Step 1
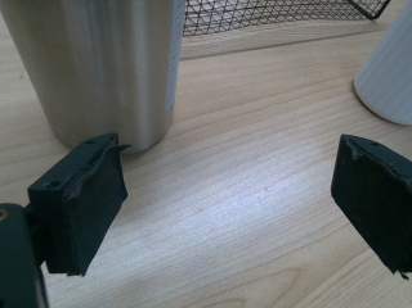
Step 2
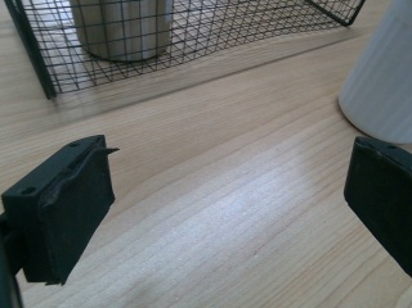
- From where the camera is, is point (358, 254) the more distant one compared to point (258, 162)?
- no
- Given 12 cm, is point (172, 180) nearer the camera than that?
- no
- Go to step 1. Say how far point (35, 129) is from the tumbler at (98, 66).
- 9.6 cm
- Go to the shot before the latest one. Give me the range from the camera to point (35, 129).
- 19.2 cm
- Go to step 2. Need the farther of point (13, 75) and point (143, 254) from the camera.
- point (13, 75)
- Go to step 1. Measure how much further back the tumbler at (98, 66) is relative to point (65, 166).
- 5.0 cm
